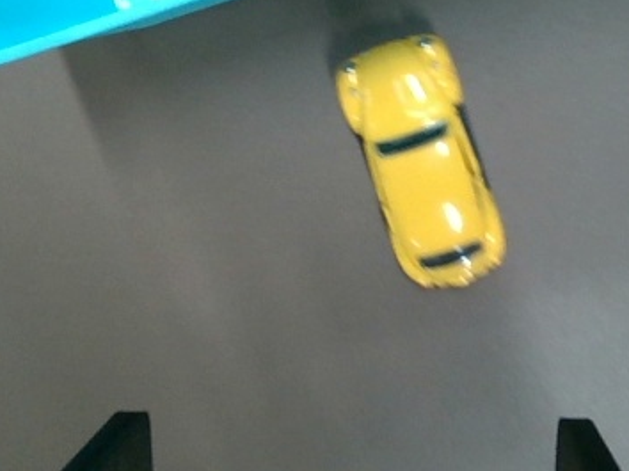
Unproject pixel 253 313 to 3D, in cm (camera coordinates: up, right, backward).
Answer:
(-3.7, -2.8, -33.4)

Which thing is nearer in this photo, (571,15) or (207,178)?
(571,15)

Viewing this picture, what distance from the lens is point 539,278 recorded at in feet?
1.013

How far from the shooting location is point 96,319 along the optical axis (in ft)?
1.138

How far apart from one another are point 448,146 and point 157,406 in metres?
0.202

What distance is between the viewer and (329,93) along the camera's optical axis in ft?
0.977

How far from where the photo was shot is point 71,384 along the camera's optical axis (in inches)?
14.17

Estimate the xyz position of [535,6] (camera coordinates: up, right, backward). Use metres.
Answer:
(0.096, 0.092, -0.274)

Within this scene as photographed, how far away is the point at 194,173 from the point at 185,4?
116 mm

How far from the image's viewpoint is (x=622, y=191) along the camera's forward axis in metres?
0.291

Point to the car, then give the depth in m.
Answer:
(423, 157), 0.253 m

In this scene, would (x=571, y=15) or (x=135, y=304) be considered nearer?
(x=571, y=15)

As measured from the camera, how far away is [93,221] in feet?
1.089

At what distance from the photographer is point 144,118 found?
0.313 meters

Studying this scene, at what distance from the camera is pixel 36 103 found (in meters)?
0.319

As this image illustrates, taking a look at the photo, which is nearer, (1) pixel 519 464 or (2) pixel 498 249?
(2) pixel 498 249

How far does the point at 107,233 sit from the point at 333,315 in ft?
0.365

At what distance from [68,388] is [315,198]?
160 millimetres
